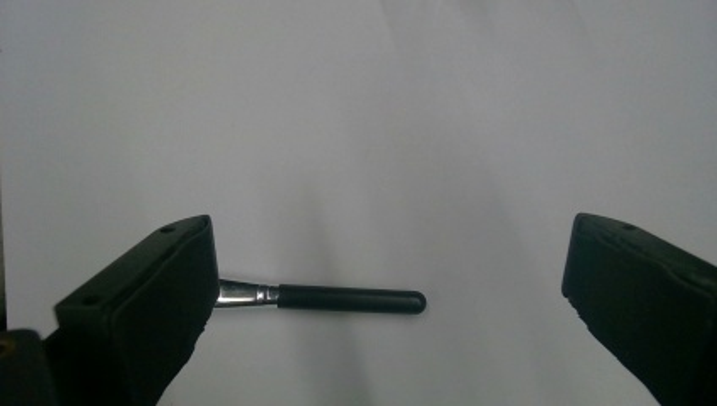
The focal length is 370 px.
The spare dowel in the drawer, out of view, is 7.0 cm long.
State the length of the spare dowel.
7.0 cm

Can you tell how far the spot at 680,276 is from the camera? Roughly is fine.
It's roughly 6 cm from the lens.

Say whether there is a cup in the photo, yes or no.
No, there is no cup in view.

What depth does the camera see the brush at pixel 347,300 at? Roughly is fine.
18 cm.

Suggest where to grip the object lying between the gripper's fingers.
By its dark handle.

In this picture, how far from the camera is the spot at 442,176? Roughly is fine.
Approximately 22 cm.

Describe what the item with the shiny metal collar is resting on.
It is lying on a plain white surface.

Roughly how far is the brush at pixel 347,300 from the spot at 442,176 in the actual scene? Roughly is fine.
9 cm or so.

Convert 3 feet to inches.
3 feet is equal to 36 inches.

